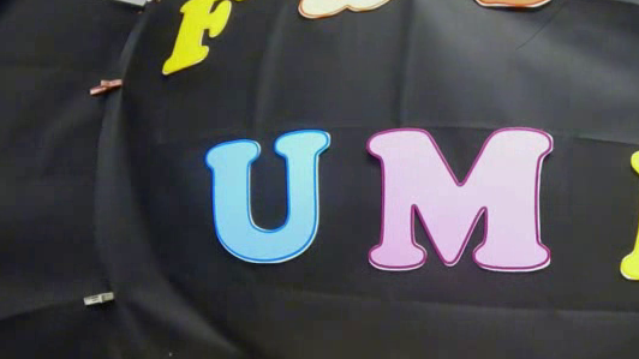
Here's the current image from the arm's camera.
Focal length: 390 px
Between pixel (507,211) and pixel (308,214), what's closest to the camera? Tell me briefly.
The closer one is pixel (507,211).

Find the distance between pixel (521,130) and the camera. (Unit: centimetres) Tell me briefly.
66.9 cm, roughly.

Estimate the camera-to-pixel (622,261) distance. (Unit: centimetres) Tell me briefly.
I'd estimate 56.1 cm.

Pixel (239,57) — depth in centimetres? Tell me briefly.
Somewhere near 99.2 cm.

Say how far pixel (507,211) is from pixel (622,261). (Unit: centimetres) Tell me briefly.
roughly 25.7 cm

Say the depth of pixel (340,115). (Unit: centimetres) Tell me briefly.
Estimated at 83.9 cm.

